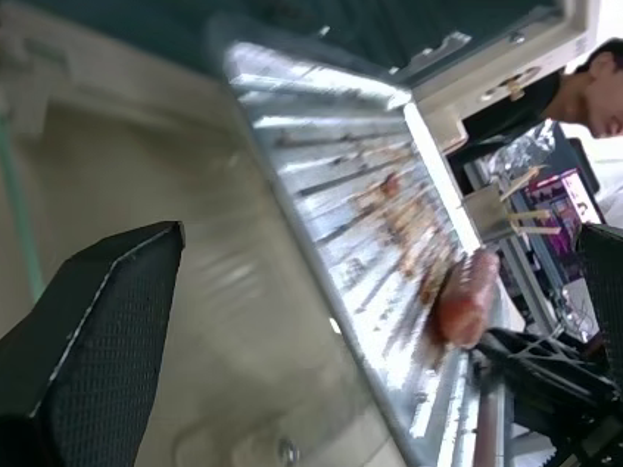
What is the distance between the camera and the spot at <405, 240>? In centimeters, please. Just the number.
23.3
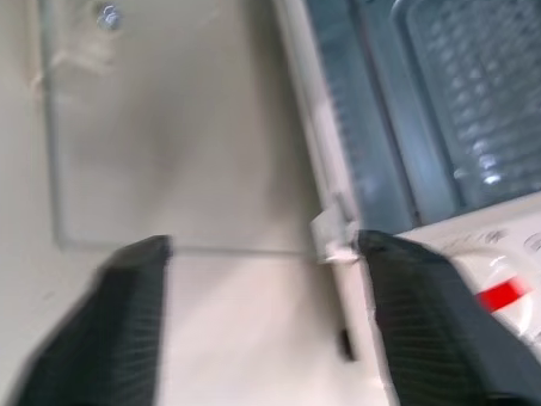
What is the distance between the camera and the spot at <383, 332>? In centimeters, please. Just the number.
8.6
